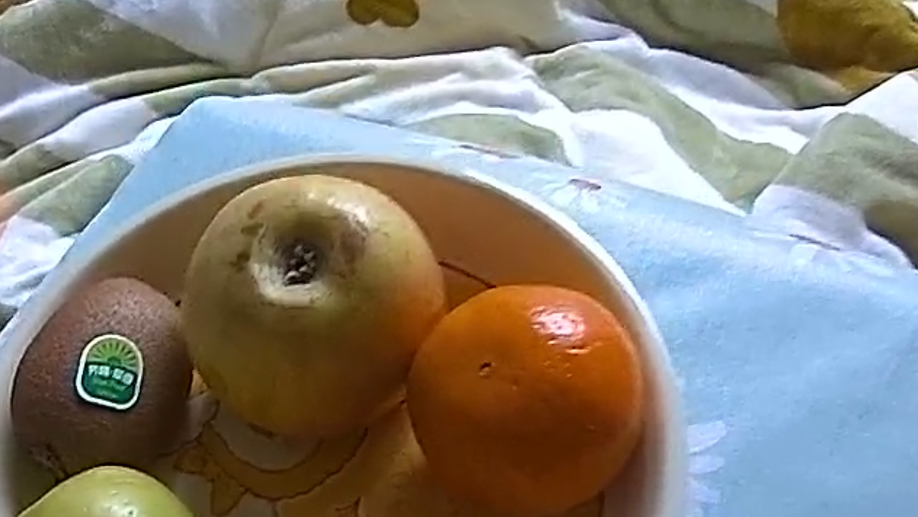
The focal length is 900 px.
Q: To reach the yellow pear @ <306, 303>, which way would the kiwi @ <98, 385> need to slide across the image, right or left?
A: right
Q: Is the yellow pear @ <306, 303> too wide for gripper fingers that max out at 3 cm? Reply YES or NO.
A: YES.
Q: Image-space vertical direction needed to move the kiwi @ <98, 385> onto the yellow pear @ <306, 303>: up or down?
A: up
